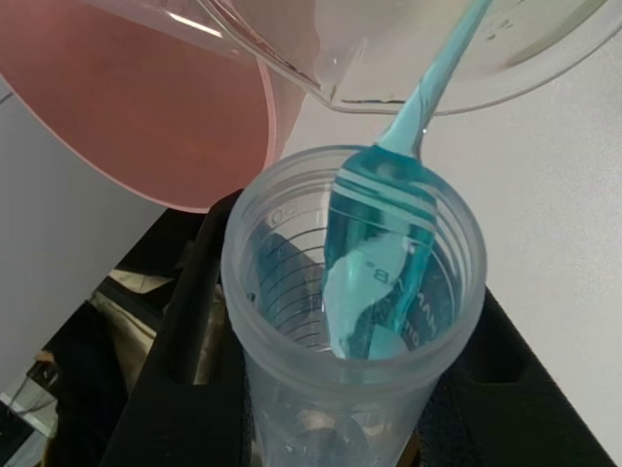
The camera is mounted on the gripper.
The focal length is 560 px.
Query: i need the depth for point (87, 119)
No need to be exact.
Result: 24 cm
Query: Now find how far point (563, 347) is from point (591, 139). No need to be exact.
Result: 14 cm
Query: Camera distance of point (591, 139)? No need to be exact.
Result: 21 cm
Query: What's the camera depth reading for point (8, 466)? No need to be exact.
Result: 214 cm
